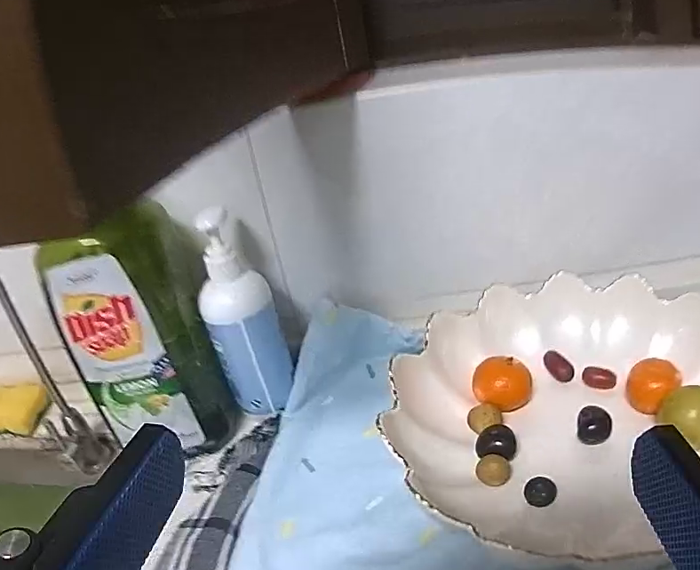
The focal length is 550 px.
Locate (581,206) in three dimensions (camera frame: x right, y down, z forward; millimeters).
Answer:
(194, -66, 428)

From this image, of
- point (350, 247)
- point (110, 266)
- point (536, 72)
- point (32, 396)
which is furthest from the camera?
point (32, 396)

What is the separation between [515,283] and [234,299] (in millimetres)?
241

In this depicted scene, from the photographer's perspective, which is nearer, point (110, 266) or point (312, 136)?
point (110, 266)

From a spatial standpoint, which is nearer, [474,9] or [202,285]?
[202,285]

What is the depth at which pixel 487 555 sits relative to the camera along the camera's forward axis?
0.301m

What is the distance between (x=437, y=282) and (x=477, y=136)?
0.435 ft

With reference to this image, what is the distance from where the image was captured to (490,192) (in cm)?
42.8

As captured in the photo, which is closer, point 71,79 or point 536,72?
point 71,79

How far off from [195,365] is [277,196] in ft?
0.489

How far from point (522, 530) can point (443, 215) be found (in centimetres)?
25.3

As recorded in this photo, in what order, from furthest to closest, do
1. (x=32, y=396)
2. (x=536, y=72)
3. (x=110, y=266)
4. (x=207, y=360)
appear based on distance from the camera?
(x=32, y=396)
(x=207, y=360)
(x=536, y=72)
(x=110, y=266)

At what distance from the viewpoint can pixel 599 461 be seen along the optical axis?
340 millimetres

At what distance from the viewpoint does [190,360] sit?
1.335ft

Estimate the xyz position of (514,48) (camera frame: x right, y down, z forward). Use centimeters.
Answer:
(14.4, -21.2, 43.9)

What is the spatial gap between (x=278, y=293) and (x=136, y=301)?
0.483 ft

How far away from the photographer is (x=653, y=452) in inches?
3.71

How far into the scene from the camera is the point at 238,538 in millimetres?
345

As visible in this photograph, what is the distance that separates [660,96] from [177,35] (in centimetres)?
37.5

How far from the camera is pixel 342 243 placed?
1.499ft

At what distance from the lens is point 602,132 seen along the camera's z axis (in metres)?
0.395

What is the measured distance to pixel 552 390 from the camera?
41.3 cm

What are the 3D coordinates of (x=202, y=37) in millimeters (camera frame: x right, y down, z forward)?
(-62, -100, 202)
